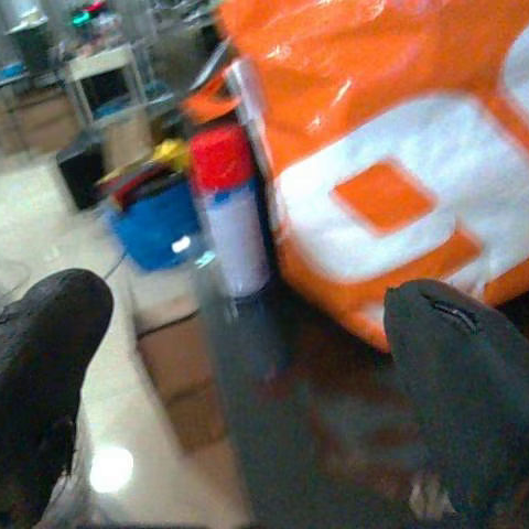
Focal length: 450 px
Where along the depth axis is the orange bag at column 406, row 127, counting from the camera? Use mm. 310 mm
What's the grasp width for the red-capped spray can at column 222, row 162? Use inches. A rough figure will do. 2 in
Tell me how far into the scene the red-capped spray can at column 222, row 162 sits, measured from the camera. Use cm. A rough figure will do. 44 cm
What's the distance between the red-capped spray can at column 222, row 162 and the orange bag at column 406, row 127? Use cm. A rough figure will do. 18 cm
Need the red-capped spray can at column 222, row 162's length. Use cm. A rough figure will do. 19 cm
